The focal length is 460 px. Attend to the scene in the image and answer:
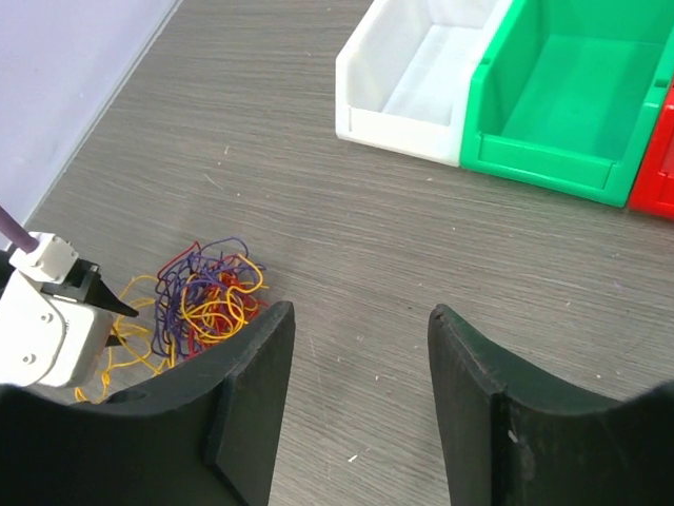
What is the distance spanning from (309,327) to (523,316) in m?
0.168

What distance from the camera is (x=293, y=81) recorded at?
0.514 meters

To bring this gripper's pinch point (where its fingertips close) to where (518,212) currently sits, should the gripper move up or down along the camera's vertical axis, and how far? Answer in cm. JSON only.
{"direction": "up", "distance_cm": 5.1}

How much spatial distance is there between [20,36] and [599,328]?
0.751 meters

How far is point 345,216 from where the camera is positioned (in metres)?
0.408

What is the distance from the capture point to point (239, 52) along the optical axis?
0.578 m

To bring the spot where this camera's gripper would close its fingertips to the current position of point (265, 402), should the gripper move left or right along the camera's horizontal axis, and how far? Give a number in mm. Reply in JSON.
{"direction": "left", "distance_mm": 24}

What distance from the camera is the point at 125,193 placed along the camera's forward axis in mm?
545

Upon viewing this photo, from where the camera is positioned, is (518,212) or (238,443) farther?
(518,212)

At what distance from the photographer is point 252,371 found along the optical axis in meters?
0.095

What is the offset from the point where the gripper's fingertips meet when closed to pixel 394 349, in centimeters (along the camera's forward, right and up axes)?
(19.0, 3.6, -5.2)

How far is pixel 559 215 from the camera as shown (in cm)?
33.2

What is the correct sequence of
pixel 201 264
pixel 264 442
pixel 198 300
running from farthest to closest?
1. pixel 201 264
2. pixel 198 300
3. pixel 264 442

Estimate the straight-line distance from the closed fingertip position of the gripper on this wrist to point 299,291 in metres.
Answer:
0.248

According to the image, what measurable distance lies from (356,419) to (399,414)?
0.032m

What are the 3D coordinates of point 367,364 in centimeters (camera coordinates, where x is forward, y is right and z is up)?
(34.3, 2.3, -8.4)

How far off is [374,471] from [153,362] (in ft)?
0.755

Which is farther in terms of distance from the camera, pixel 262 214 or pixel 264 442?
pixel 262 214

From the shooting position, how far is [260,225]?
44.3 cm

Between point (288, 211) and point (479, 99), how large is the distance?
7.92 inches

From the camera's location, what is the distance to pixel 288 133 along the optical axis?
0.483 meters

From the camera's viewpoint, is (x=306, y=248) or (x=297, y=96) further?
(x=297, y=96)

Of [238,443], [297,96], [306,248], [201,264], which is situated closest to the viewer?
[238,443]

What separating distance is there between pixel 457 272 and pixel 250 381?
0.275m

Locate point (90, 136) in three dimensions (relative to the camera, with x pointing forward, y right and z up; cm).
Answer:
(62.6, -32.7, 15.5)

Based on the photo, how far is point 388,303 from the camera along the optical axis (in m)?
0.357

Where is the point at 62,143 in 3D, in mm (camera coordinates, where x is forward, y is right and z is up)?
(696, -403, 161)
